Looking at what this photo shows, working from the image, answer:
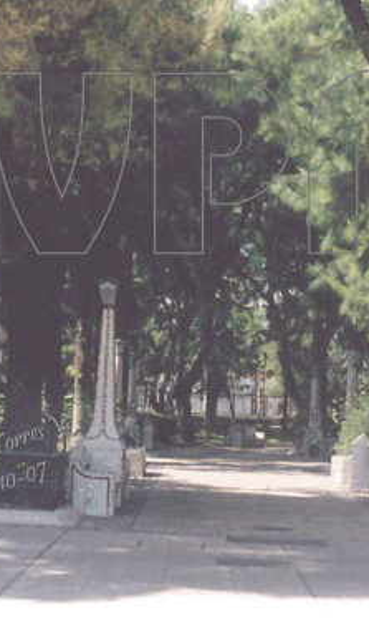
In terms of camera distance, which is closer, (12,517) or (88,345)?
(12,517)

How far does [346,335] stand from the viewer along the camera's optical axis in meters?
39.7

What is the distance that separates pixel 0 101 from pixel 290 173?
1667 centimetres

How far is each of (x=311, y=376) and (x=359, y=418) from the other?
1888 centimetres

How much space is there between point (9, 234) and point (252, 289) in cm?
2431

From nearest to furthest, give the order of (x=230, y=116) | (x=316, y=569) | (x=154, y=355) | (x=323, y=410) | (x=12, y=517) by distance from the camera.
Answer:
(x=316, y=569) < (x=12, y=517) < (x=230, y=116) < (x=323, y=410) < (x=154, y=355)

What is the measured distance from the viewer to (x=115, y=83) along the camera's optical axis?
17875 mm

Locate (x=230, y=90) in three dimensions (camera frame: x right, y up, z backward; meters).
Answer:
(0.80, 3.77, -24.48)

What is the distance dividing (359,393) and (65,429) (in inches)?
440

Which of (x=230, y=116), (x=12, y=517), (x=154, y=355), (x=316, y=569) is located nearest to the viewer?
(x=316, y=569)

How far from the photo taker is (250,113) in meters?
30.7

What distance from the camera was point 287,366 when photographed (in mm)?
48732

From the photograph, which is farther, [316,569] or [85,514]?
[85,514]

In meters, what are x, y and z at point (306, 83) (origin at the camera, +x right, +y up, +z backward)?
(2.24, 4.12, -25.93)

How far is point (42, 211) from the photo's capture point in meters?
20.8

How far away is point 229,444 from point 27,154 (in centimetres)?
3452

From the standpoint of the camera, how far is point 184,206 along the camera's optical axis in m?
24.9

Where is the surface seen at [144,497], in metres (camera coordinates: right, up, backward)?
(-0.64, -3.07, -23.49)

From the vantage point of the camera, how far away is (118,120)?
18017 mm

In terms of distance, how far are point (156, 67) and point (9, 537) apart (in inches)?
251

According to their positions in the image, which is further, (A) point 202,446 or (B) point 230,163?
(A) point 202,446

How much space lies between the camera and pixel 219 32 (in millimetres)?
19792

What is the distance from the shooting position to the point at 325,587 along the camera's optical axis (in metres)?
12.5
